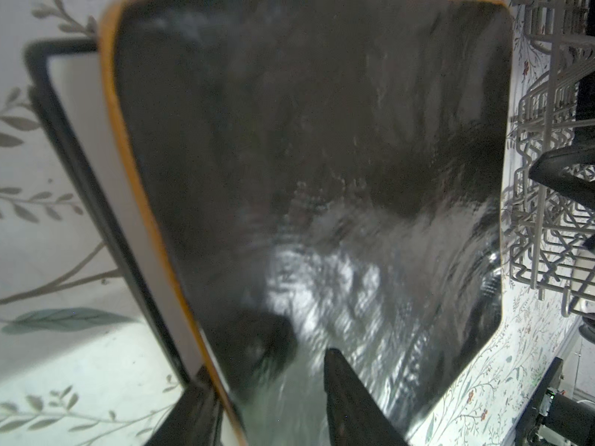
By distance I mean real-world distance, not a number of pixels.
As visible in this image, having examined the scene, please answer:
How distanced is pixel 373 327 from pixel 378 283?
0.02 meters

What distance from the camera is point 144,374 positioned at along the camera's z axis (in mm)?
105

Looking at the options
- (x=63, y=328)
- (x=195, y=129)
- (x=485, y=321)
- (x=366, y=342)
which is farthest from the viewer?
(x=485, y=321)

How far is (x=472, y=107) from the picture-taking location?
14.4 centimetres

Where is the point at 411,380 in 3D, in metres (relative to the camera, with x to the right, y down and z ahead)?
(0.065, 0.086, 0.151)

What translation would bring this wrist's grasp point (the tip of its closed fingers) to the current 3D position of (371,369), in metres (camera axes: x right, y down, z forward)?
(0.045, 0.019, 0.035)

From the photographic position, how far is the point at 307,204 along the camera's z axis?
0.09 metres

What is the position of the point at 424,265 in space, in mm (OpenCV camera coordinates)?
(69, 22, 144)

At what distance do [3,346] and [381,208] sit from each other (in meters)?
0.15

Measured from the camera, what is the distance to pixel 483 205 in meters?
0.17

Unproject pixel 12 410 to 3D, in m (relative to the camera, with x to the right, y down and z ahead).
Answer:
(-0.102, 0.063, 0.081)

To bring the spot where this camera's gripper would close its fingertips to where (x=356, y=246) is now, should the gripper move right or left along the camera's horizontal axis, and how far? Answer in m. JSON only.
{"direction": "right", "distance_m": 0.034}

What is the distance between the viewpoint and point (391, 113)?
10.6 centimetres

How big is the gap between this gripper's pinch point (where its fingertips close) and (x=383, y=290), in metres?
0.06

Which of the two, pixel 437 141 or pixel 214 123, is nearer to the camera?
pixel 214 123

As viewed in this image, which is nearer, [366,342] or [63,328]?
[63,328]

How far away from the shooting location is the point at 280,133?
3.02 inches

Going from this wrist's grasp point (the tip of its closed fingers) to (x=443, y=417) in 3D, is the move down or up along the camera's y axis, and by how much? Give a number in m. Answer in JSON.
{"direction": "down", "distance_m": 0.151}

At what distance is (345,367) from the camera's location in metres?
0.08

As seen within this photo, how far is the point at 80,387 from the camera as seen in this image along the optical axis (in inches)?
3.62

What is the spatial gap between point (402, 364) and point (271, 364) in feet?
0.29

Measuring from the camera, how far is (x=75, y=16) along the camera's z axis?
75mm

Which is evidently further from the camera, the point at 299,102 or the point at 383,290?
the point at 383,290

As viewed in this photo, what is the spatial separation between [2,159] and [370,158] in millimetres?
126

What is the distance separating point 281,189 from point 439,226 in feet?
0.35

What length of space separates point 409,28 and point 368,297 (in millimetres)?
107

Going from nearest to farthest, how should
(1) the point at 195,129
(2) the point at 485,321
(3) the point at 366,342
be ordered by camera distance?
(1) the point at 195,129 → (3) the point at 366,342 → (2) the point at 485,321
